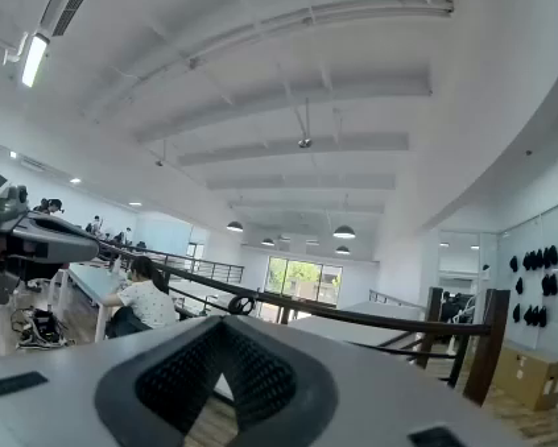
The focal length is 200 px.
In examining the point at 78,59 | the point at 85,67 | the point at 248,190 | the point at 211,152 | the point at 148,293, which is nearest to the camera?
the point at 148,293

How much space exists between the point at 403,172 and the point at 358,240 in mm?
3184

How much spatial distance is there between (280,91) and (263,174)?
2.987 m

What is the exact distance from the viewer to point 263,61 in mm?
2150

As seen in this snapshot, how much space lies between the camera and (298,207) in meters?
6.384

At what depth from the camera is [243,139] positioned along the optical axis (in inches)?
159.38

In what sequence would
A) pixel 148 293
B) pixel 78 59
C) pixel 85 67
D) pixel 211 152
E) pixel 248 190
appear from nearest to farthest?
pixel 148 293 < pixel 78 59 < pixel 85 67 < pixel 211 152 < pixel 248 190

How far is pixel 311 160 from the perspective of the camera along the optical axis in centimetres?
440.2

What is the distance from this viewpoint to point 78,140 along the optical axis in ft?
9.864

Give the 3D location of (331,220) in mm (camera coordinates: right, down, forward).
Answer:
(1771, -81, 6849)

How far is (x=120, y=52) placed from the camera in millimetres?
1581

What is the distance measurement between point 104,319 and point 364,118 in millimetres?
4210

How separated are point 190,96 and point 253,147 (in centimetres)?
189.6

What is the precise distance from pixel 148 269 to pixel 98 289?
1.547 ft

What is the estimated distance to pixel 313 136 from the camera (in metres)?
3.796

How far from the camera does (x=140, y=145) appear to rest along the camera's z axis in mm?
4096

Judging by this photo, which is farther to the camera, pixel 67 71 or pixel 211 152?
pixel 211 152

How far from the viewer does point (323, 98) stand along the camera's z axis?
258.1cm

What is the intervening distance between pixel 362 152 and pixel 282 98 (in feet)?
6.963

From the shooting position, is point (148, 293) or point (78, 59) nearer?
point (148, 293)

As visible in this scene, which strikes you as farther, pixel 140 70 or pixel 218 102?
pixel 218 102

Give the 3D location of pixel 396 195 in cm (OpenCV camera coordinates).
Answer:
(288.0, -63.7, 477.0)

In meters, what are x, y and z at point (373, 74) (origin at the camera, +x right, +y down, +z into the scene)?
(1.334, -1.871, 2.229)
